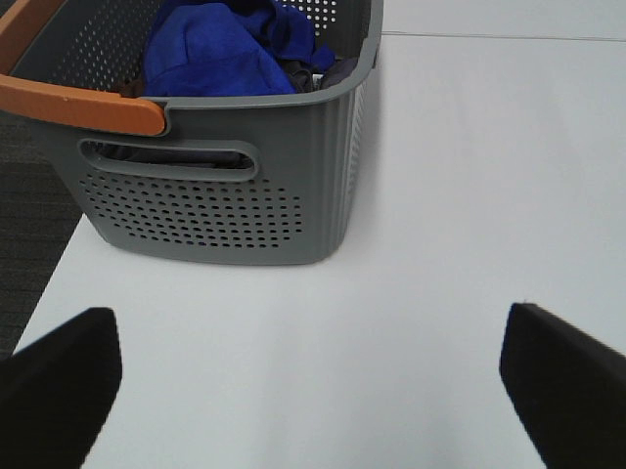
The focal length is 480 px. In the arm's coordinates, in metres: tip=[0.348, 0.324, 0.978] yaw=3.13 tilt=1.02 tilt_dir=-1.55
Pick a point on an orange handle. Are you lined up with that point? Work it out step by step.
Orange handle: at (89, 103)
Where the gripper would land, going straight down: below the image
Gap right in the image ~ -0.130 m
Gap up in the image ~ 0.176 m
Image right, in the arm's axes = (cos(yaw), sin(yaw)) = (cos(3.13), sin(3.13)) = (-1.000, 0.012)
Image up, in the arm's axes = (-sin(yaw), cos(yaw)) = (-0.012, -1.000)
Move = gap right * image right + gap up * image up = -0.130 * (-1.000, 0.012) + 0.176 * (-0.012, -1.000) = (0.128, -0.178) m
Target = tip + move = (0.348, 0.324) + (0.128, -0.178) = (0.476, 0.146) m
Distance to move = sqrt(0.128**2 + (-0.178)**2) = 0.219 m
Lined up (within 0.02 m)? 0.219 >= 0.02, so no
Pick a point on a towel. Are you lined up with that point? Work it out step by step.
Towel: at (220, 50)
Where the gripper would land, going straight down: below the image
Gap right in the image ~ -0.098 m
Gap up in the image ~ 0.396 m
Image right, in the arm's axes = (cos(yaw), sin(yaw)) = (cos(3.13), sin(3.13)) = (-1.000, 0.012)
Image up, in the arm's axes = (-sin(yaw), cos(yaw)) = (-0.012, -1.000)
Move = gap right * image right + gap up * image up = -0.098 * (-1.000, 0.012) + 0.396 * (-0.012, -1.000) = (0.093, -0.397) m
Target = tip + move = (0.348, 0.324) + (0.093, -0.397) = (0.441, -0.073) m
Distance to move = sqrt(0.093**2 + (-0.397)**2) = 0.408 m
Lined up (within 0.02 m)? 0.408 >= 0.02, so no
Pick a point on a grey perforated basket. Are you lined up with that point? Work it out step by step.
Grey perforated basket: at (226, 195)
Where the gripper would land, going straight down: below the image
Gap right in the image ~ -0.063 m
Gap up in the image ~ 0.174 m
Image right, in the arm's axes = (cos(yaw), sin(yaw)) = (cos(3.13), sin(3.13)) = (-1.000, 0.012)
Image up, in the arm's axes = (-sin(yaw), cos(yaw)) = (-0.012, -1.000)
Move = gap right * image right + gap up * image up = -0.063 * (-1.000, 0.012) + 0.174 * (-0.012, -1.000) = (0.061, -0.175) m
Target = tip + move = (0.348, 0.324) + (0.061, -0.175) = (0.409, 0.149) m
Distance to move = sqrt(0.061**2 + (-0.175)**2) = 0.185 m
Lined up (within 0.02 m)? 0.185 >= 0.02, so no
